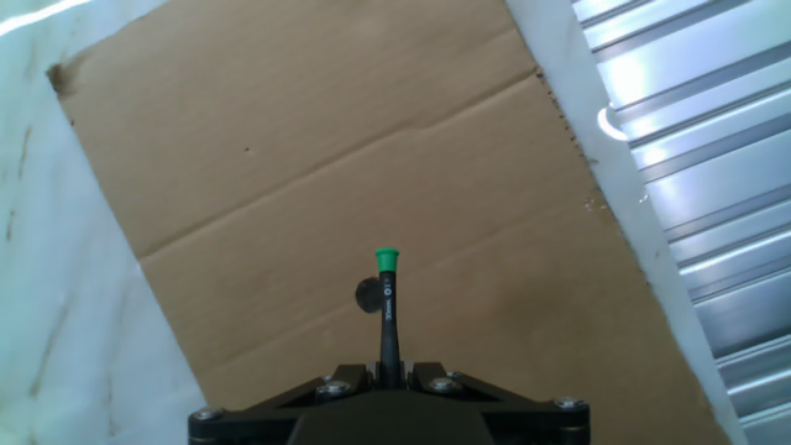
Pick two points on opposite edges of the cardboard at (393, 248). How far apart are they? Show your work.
Actual size ≈ 28.7 cm
Opposite edges: (186, 353), (581, 155)
Size in pixels = sqrt((581 - 186)^2 + (353 - 155)^2) = 442 px
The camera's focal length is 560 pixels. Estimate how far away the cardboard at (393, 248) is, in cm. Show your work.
Depth = focal length * actual size / size in pixels = 560 * 28.7 / 442 = 36.4 cm
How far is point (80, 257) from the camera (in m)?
0.387
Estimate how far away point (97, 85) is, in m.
0.373
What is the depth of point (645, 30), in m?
0.342
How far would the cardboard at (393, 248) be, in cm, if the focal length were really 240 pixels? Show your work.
Depth = focal length * actual size / size in pixels = 240 * 28.7 / 442 = 15.6 cm
